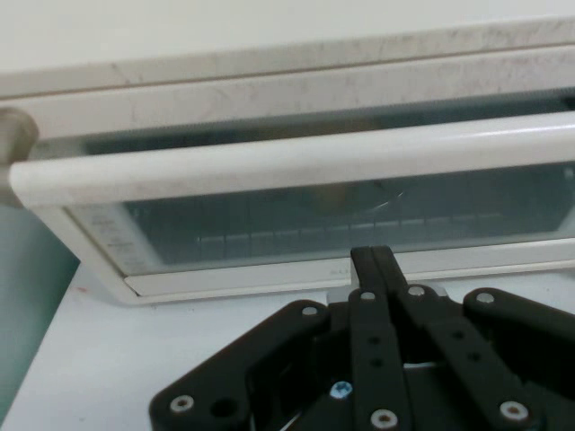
farther one between the point at <97, 145> and the point at <444, 390>: The point at <97, 145>.
farther one between the point at <76, 246> and the point at <401, 54>: The point at <76, 246>.
the point at <348, 57> depth: 25.7 centimeters.
